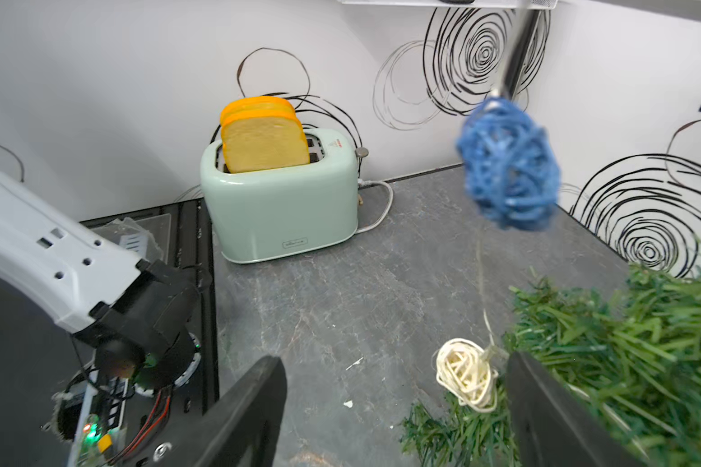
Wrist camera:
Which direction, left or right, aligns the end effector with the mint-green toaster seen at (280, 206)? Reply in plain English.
The lateral correction needed for the mint-green toaster seen at (280, 206) is to the left.
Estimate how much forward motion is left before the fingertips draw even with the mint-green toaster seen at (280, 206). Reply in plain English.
The remaining forward travel before the fingers are even with the mint-green toaster seen at (280, 206) is 12.8 in.
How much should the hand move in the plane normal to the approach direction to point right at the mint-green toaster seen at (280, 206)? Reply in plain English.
Aligning the claw with the mint-green toaster seen at (280, 206) in the gripper frame takes 6.7 in left and 4.8 in down.
